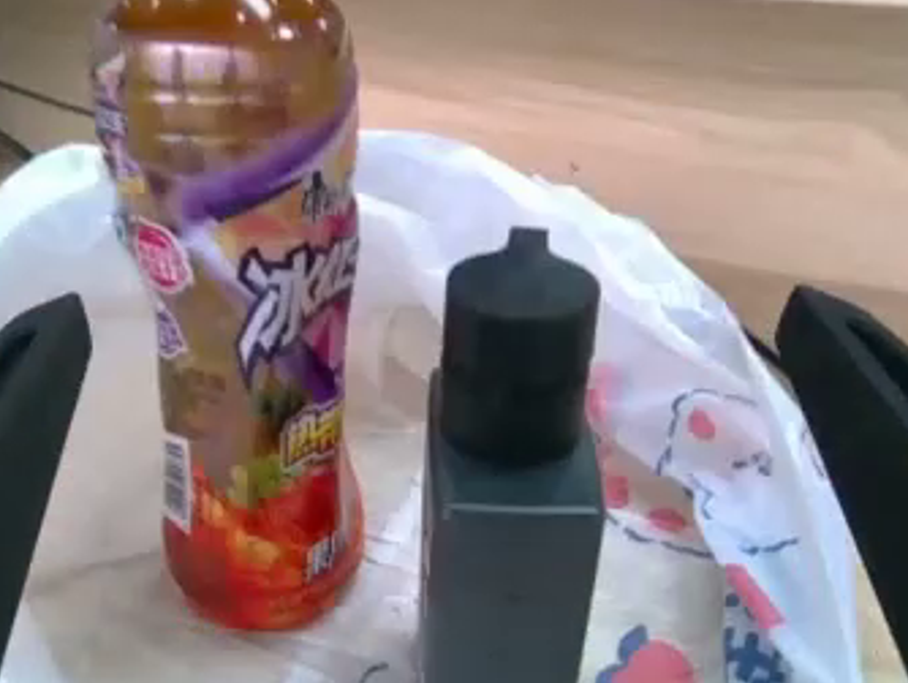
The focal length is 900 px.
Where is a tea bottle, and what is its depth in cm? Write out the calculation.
Position in the image: (237, 276)
Endpoints: (129, 251), (357, 247)
Span in the image = sqrt((357 - 129)**2 + (251 - 247)**2) = 228 px
Real span ~ 5.8 cm
Depth = focal length * real span / span in the image = 900 * 5.8 / 228 = 22.9 cm
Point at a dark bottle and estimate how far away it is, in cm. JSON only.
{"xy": [501, 548], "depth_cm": 18.6}
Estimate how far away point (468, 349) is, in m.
0.184
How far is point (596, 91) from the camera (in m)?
0.493
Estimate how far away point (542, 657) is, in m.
0.200
